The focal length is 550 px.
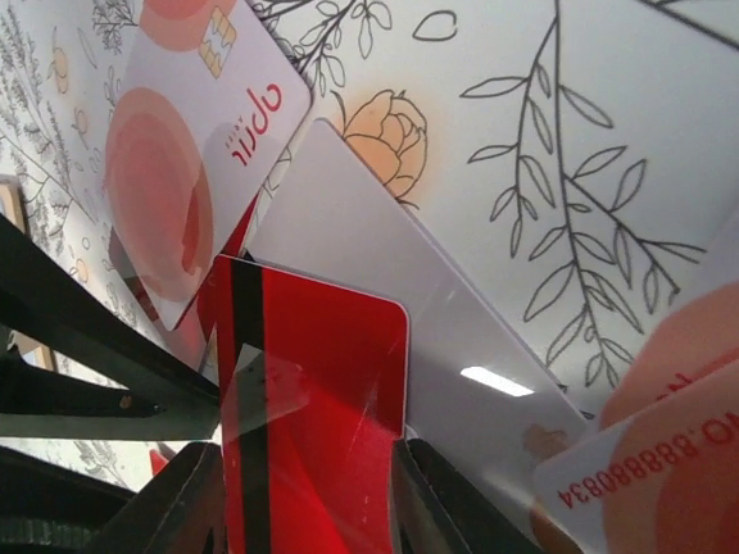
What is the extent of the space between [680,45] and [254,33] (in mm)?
68

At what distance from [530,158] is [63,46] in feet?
0.49

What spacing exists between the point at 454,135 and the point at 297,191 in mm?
34

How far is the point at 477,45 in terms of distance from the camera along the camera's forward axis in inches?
2.87

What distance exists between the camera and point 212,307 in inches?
5.06

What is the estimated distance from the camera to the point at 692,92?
60mm

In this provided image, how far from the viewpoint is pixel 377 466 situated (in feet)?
0.33

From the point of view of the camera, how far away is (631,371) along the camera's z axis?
70 mm

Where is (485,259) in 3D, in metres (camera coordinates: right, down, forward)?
(0.016, -0.002, 0.079)

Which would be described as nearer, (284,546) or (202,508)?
(202,508)

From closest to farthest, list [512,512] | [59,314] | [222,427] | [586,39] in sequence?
1. [586,39]
2. [512,512]
3. [59,314]
4. [222,427]

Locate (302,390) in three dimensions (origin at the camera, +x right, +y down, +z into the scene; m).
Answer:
(-0.014, 0.023, 0.111)

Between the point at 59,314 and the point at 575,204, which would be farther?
the point at 59,314

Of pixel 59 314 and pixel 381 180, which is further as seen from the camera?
pixel 59 314

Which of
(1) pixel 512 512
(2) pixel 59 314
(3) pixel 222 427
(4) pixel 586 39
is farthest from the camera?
(3) pixel 222 427

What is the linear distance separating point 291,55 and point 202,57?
0.03 metres

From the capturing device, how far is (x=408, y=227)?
8.6 cm

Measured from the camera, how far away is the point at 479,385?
85 mm

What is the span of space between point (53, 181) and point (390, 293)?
0.15m

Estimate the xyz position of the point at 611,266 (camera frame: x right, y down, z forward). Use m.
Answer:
(0.028, -0.001, 0.069)

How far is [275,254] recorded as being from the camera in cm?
10.9

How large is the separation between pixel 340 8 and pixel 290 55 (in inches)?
0.53

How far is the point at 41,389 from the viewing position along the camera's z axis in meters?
0.14
